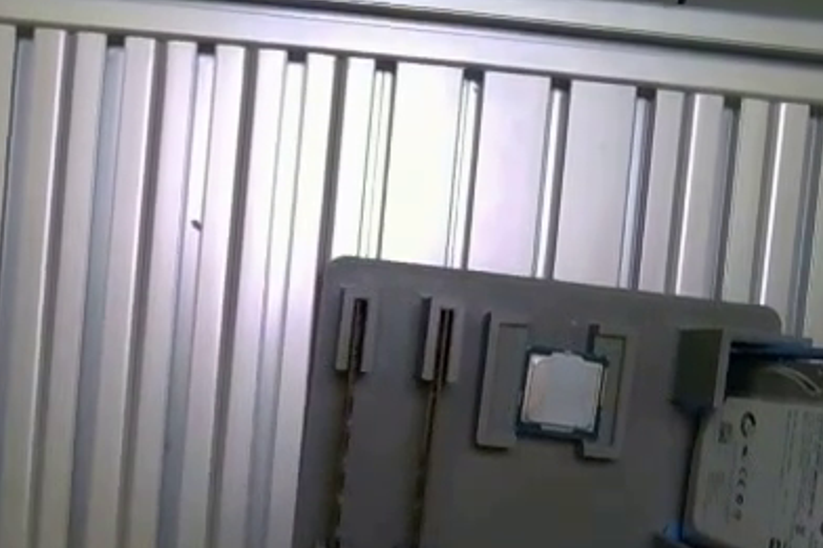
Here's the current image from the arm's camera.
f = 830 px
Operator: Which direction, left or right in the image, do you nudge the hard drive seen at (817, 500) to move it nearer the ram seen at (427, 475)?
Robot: Left
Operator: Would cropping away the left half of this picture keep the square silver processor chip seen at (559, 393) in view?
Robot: Yes
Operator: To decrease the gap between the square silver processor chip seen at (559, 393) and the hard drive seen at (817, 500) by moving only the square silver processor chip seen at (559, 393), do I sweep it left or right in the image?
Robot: Right
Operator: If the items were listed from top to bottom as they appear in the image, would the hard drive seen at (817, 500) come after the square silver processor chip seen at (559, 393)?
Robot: Yes
